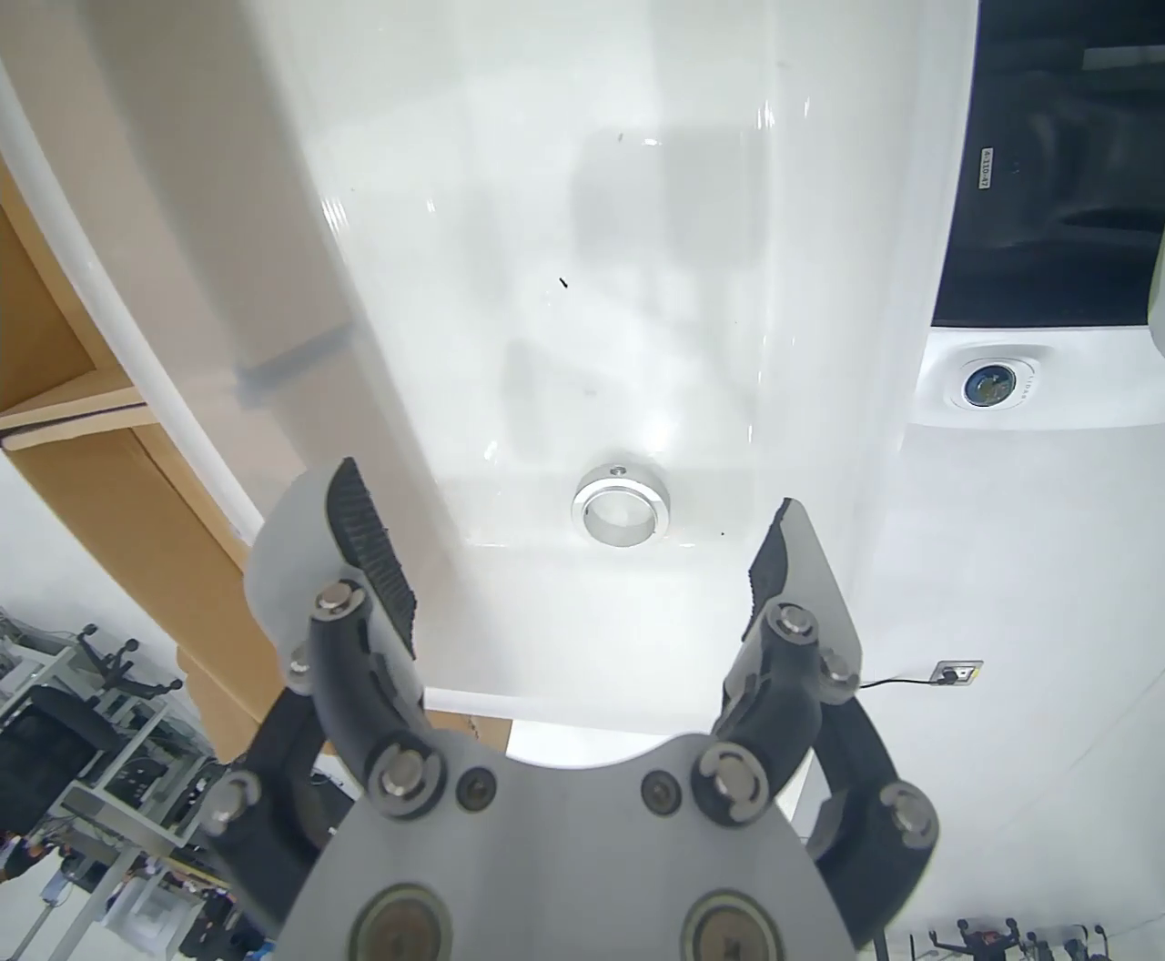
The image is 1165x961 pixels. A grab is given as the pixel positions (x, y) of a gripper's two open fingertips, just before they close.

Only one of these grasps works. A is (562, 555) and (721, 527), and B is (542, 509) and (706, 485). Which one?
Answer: B

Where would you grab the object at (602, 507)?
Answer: [[556, 491], [690, 511]]

